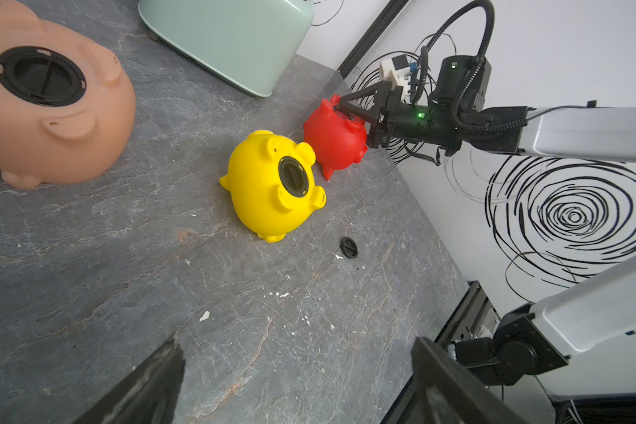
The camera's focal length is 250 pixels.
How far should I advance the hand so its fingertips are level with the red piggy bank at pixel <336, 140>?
Approximately 366 mm.
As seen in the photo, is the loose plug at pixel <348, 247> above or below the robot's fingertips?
Above.
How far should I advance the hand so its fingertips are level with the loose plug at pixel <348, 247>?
Approximately 281 mm.
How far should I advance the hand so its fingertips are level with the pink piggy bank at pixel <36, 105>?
Approximately 108 mm.
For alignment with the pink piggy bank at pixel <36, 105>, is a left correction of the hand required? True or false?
True
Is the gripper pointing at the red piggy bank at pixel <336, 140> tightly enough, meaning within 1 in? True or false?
False
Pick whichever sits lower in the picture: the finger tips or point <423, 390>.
Point <423, 390>.
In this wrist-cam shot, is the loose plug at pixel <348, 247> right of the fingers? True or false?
True
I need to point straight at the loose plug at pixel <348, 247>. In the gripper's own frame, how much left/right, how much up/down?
Right 87 mm and down 161 mm.
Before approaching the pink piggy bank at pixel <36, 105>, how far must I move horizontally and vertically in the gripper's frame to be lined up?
Left 166 mm and up 68 mm.
